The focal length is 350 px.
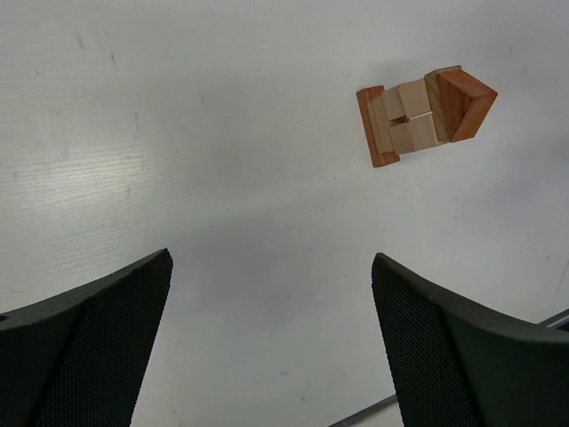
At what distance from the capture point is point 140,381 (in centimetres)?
12.0

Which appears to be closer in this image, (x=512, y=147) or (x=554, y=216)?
(x=512, y=147)

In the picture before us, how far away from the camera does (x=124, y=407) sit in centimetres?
10.6

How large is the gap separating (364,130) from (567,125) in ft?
1.18

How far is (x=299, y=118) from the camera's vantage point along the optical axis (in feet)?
1.24

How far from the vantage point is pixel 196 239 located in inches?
13.60

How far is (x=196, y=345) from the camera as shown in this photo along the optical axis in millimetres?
349

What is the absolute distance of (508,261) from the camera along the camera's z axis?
493mm

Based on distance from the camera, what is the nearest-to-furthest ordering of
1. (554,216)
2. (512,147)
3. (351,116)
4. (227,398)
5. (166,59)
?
(166,59)
(227,398)
(351,116)
(512,147)
(554,216)

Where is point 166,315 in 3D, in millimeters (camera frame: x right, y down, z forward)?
(-114, 97, 338)

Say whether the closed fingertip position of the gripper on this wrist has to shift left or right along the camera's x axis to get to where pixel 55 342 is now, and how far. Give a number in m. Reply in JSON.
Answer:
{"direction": "left", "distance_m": 0.043}

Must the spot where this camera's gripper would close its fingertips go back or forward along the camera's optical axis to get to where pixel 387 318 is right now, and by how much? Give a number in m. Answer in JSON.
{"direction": "back", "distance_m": 0.024}

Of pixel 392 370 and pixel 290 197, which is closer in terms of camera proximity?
pixel 392 370

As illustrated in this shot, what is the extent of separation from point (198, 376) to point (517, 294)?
1.497 feet

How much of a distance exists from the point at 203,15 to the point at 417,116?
0.23 m

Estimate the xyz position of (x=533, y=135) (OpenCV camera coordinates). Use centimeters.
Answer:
(36.5, -11.7, 50.0)

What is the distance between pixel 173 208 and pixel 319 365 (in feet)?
0.78

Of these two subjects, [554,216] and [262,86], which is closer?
[262,86]

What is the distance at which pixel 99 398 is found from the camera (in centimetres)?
9.2

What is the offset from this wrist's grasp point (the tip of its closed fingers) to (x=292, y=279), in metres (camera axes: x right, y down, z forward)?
(0.017, 0.052, 0.232)

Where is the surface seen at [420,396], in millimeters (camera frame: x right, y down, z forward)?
(38, 50, 95)

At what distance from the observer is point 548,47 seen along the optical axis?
19.85 inches

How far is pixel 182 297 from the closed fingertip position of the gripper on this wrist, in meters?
0.22

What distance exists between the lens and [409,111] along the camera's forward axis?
0.33 m

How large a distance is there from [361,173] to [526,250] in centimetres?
30.0

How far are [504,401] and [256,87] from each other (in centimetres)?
34.8

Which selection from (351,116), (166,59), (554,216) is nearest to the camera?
(166,59)
